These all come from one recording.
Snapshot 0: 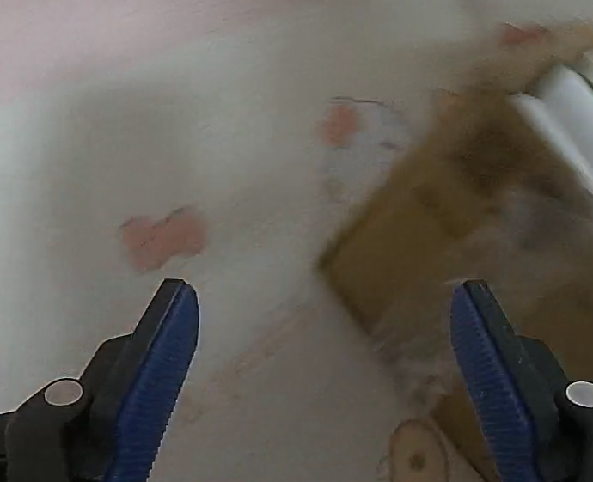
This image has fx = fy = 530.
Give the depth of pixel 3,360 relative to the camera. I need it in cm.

Roughly 25.4 cm

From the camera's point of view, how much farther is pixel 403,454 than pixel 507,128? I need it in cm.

Roughly 10.9 cm

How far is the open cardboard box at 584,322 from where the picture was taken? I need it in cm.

Roughly 21.9 cm

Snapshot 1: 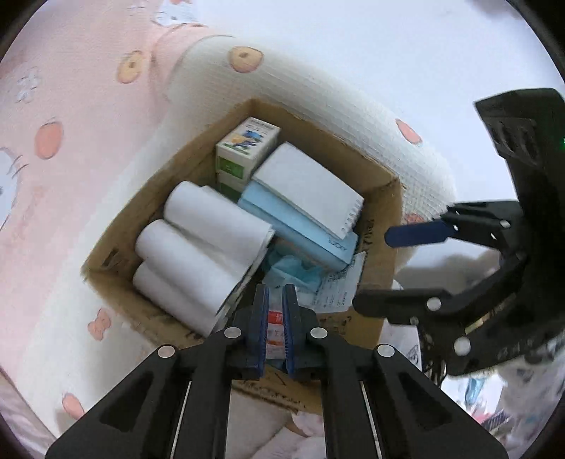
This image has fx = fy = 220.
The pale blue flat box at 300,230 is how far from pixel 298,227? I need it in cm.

Roughly 0.4 cm

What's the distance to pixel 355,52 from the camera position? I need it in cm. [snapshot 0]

Roughly 48.9 cm

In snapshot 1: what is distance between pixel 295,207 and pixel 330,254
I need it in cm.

Roughly 7.2 cm

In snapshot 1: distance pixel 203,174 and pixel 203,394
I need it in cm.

Roughly 26.4 cm

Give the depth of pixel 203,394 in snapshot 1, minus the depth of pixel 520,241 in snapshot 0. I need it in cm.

-18.1 cm

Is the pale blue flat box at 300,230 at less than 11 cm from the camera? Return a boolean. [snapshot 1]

False

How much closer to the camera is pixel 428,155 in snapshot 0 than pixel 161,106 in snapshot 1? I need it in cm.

6.0 cm

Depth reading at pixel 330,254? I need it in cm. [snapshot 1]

Roughly 26.4 cm

